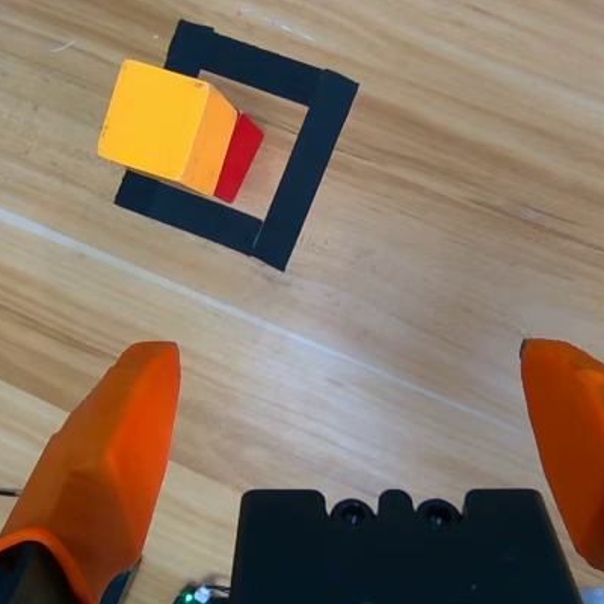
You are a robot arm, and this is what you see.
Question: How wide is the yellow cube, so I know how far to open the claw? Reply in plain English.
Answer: Approximately 5.1 centimeters.

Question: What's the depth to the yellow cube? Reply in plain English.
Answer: About 23.2 centimeters.

